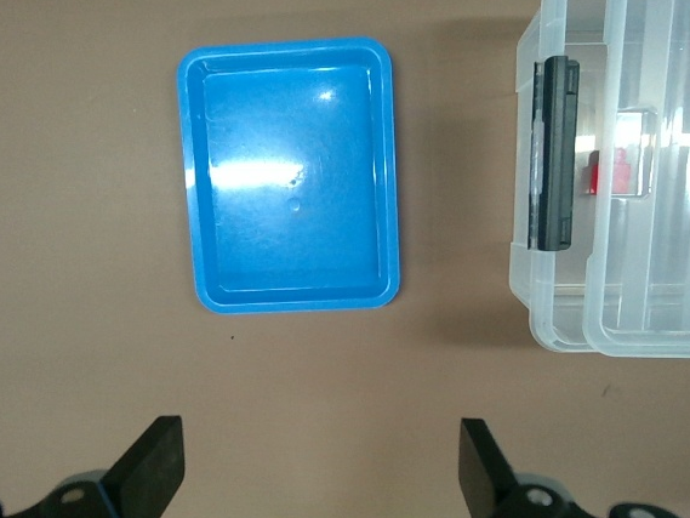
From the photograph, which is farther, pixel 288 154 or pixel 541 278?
pixel 288 154

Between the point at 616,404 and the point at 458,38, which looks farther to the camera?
the point at 616,404

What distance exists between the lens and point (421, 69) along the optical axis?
59.7 cm

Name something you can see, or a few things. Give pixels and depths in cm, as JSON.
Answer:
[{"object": "blue tray", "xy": [200, 180], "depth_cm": 61.2}, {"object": "latch", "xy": [558, 154], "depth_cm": 44.1}]

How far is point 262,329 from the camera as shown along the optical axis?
0.645m

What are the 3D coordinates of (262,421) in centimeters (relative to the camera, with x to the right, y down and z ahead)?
(-11.7, 23.0, 66.1)

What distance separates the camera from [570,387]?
0.641 metres

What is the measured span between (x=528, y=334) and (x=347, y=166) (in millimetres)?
332

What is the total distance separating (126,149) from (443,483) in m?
0.634

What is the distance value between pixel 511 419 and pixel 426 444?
12.4 centimetres

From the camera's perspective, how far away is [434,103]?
0.601 m

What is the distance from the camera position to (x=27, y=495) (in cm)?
68.6

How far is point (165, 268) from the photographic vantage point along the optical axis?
0.638 metres

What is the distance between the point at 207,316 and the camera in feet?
2.114

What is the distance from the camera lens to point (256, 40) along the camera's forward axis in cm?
59.9

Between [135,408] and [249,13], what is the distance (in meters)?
0.554

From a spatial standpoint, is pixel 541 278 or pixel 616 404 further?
pixel 616 404

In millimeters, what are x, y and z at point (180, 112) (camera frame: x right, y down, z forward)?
(-208, -185, 596)
